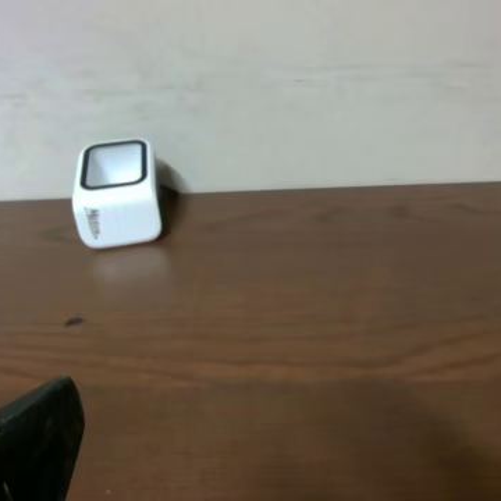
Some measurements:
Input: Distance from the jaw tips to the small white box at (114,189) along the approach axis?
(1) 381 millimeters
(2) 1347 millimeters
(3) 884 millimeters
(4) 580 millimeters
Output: (1)
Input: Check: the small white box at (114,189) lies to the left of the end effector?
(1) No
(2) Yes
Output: (2)
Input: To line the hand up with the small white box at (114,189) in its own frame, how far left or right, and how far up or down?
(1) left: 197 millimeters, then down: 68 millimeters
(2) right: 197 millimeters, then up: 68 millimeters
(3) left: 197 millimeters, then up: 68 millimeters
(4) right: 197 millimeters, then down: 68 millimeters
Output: (1)
